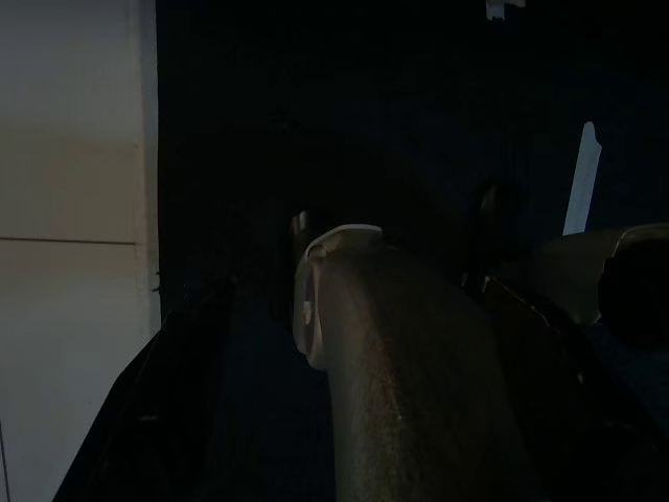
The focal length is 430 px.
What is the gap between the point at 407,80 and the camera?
0.55 m

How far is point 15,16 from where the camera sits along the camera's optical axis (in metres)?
0.47

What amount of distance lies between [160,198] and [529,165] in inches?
20.10

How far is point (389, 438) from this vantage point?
9.5 centimetres

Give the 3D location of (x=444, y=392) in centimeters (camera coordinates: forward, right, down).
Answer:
(11.7, 2.9, 4.0)

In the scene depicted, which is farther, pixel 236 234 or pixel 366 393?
pixel 236 234

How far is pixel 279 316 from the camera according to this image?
0.60 m

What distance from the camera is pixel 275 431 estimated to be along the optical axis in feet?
2.09

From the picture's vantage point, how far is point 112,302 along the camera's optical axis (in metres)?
0.56

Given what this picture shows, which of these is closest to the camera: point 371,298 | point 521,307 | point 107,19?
point 521,307

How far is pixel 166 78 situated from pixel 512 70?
17.72 inches

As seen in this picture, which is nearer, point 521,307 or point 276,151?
point 521,307

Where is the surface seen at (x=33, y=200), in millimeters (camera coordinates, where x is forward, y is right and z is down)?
(523, -383, -60)

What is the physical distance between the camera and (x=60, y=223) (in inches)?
21.02

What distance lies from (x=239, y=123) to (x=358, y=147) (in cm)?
15.6

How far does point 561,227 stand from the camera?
24.92 inches

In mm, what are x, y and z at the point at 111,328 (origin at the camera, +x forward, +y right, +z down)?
(570, -311, 110)

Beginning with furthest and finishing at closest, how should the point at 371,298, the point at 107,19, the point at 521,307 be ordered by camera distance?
1. the point at 107,19
2. the point at 371,298
3. the point at 521,307

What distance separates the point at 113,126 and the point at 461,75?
450mm

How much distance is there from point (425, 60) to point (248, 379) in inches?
19.87

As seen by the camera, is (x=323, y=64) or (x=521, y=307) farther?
(x=323, y=64)

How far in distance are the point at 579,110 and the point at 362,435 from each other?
0.64 metres

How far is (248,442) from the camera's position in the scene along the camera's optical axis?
0.63 meters
